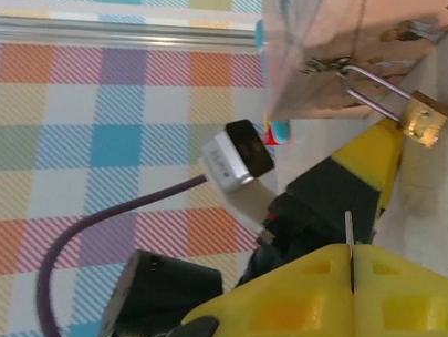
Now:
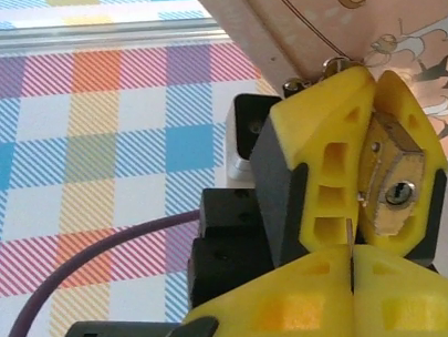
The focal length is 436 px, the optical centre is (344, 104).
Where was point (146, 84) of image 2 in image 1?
[77, 81]
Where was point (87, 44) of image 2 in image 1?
[19, 37]
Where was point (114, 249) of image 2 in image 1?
[24, 241]
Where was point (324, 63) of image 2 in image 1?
moved
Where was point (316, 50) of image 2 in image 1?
moved
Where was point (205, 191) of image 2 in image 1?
moved
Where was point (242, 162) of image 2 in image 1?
moved
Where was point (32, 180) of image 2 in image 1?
out of view
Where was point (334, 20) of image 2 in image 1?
moved
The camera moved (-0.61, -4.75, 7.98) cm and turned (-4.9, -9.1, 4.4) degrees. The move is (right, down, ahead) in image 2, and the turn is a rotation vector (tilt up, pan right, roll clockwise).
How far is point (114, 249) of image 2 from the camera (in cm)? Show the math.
Same point in image 1: (24, 241)
Lens distortion: small
With the camera's turn undone = (24, 241) rotated by (4.9, 9.1, -4.4) degrees = (134, 209)
Shift in y = 209 - 249 = -40 px
Pixels from centre = 209 - 104 = 105 px
Depth = (focal length · move down - pixels from centre · move ahead) / shift = (436 · (-4.75) - 105 · 7.98) / (-40) = (-2071 - 837.9) / (-40) = -2908.9 / (-40) = 72.7 cm
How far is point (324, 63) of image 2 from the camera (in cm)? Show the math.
Same point in image 1: it moved, so can't triangulate
Estimated depth ≈ 17.3 cm
